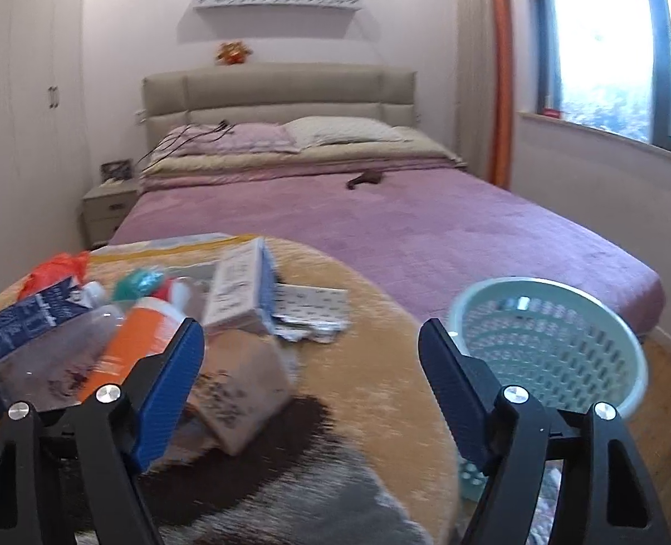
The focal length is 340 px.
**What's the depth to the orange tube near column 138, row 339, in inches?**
approx. 8.4 inches

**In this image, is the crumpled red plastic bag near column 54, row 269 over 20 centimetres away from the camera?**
yes

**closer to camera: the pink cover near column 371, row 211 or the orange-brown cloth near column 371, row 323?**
the orange-brown cloth

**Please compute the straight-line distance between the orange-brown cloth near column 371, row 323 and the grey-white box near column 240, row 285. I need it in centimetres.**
approx. 13.0 centimetres

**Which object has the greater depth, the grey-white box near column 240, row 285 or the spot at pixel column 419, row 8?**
the spot at pixel column 419, row 8

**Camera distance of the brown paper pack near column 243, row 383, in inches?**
approx. 8.8 inches

